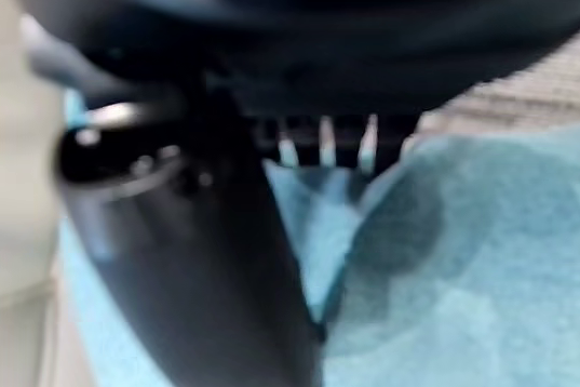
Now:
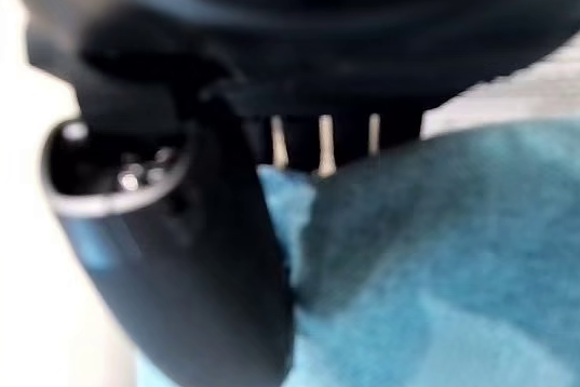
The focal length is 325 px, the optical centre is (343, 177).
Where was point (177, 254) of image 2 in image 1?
on the gripper
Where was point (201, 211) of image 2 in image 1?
on the gripper
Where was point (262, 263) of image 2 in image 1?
on the gripper
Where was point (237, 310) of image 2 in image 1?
on the gripper
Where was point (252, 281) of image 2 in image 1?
on the gripper
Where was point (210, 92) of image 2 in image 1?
on the gripper
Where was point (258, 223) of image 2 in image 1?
on the gripper
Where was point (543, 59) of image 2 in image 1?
on the gripper
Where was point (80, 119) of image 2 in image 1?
on the gripper
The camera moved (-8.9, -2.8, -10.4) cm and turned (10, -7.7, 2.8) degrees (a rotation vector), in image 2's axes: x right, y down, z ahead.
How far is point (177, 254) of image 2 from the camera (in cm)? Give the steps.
Match in image 1: it moves with the camera, so can't triangulate
Depth by eye ≈ 6.6 cm
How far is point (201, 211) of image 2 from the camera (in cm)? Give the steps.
Match in image 1: it moves with the camera, so can't triangulate
Depth by eye ≈ 6.4 cm
